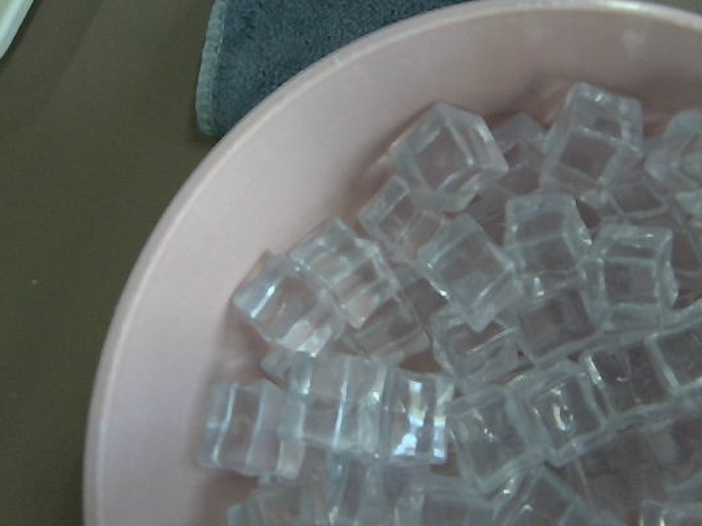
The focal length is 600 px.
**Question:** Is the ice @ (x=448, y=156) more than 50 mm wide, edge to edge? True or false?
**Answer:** false

